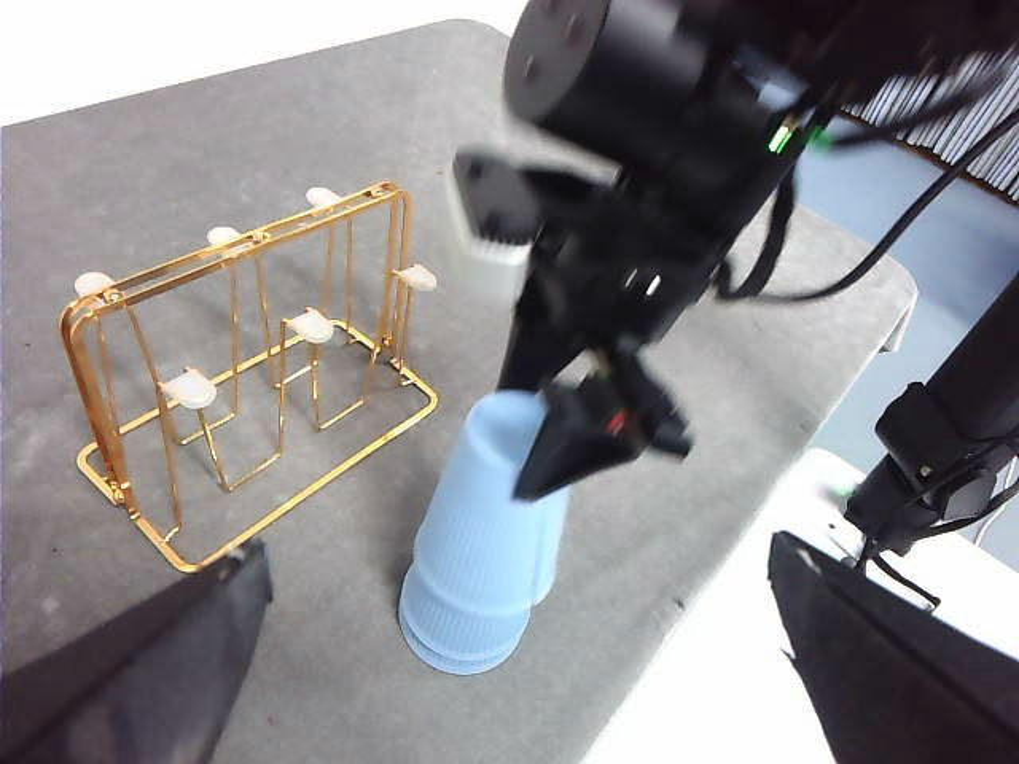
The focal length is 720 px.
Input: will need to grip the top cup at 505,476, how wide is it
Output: 3.1 inches
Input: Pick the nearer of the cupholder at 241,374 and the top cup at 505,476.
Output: the top cup
